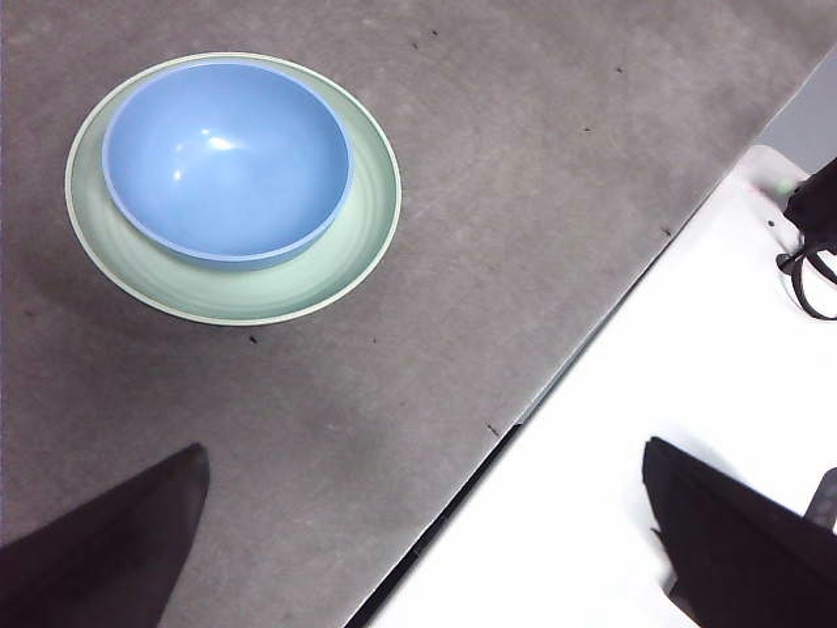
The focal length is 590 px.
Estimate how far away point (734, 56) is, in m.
0.566
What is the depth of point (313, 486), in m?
0.338
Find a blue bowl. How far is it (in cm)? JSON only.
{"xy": [228, 157], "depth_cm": 40.5}
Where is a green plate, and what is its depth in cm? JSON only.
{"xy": [285, 291], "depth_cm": 37.1}
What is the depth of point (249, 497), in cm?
32.9
